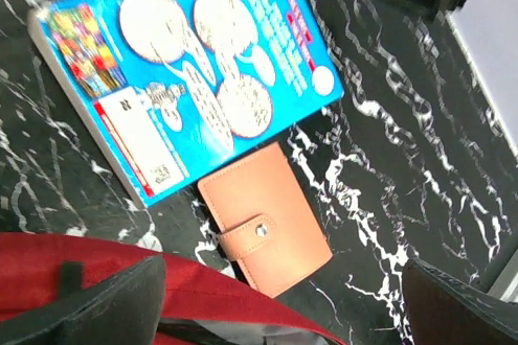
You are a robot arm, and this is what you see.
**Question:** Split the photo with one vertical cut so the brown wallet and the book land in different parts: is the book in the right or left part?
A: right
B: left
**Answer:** B

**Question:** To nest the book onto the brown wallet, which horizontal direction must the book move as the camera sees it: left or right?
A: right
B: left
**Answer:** A

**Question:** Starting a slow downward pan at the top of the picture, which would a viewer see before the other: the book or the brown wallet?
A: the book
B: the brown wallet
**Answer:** A

